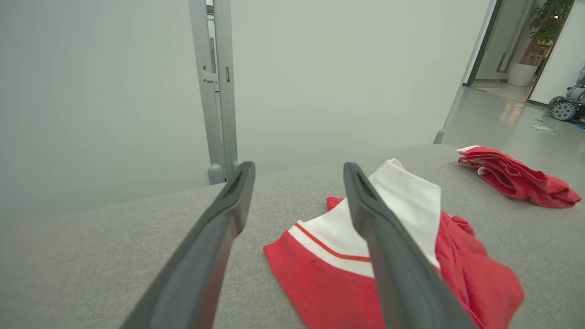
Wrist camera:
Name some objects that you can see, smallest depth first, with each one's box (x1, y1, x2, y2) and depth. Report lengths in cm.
1. folded red cloth: [264, 212, 524, 329], 17.1 cm
2. red and white cloth: [264, 160, 524, 329], 18.6 cm
3. folded red cloth: [457, 146, 581, 208], 35.8 cm

